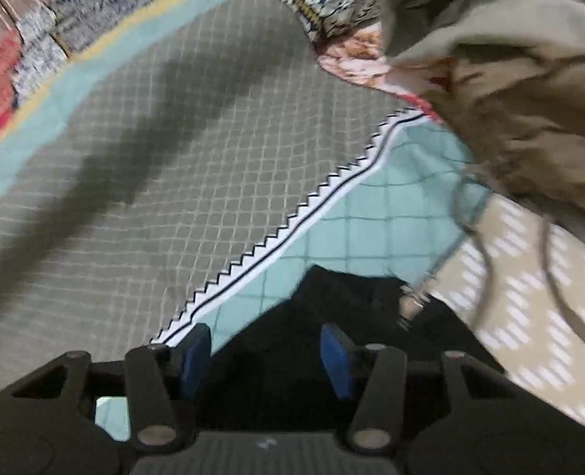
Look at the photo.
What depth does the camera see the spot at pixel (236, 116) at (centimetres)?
roughly 31.7 cm

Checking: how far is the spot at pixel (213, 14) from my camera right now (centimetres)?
roughly 31.6 cm

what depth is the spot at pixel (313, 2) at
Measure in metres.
roughly 0.327 m

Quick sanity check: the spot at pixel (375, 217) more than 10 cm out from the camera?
yes

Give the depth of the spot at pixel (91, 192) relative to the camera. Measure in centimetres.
roughly 27.4 cm

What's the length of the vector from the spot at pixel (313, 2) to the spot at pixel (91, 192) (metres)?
roughly 0.289 m

